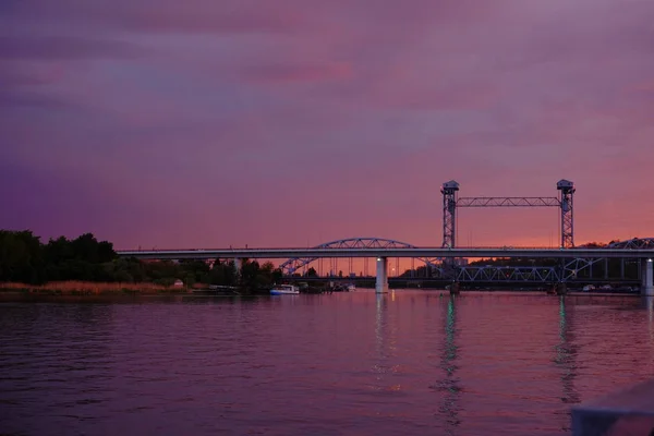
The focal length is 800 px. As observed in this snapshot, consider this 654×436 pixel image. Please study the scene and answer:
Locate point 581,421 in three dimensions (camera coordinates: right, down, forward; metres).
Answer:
(2.47, 1.97, 7.76)

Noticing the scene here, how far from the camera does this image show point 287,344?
39969mm

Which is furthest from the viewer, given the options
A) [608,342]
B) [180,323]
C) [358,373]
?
[180,323]

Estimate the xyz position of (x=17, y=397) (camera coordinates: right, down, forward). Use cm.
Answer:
(-859, 498, 2225)

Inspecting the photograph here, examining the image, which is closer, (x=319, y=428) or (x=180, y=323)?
(x=319, y=428)

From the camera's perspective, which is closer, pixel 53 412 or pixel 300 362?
pixel 53 412

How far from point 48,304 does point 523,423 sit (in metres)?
68.1

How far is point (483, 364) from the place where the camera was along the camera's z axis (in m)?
32.1

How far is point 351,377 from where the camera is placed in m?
27.4

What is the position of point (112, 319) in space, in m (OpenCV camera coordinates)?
(-15.41, 7.33, 57.59)

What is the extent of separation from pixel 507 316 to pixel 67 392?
6071 centimetres

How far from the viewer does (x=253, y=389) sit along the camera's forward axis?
950 inches

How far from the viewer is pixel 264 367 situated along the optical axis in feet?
97.7

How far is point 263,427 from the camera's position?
18453mm

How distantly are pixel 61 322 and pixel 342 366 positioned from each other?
97.0ft

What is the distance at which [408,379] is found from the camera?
88.6ft

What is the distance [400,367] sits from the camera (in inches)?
1203

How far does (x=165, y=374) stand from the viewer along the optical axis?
2745cm

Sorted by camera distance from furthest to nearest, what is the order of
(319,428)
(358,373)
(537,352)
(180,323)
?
(180,323) > (537,352) > (358,373) > (319,428)

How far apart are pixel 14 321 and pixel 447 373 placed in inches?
1373

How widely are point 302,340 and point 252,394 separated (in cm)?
1993

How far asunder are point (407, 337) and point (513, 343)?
712 centimetres

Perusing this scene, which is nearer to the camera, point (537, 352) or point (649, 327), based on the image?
point (537, 352)
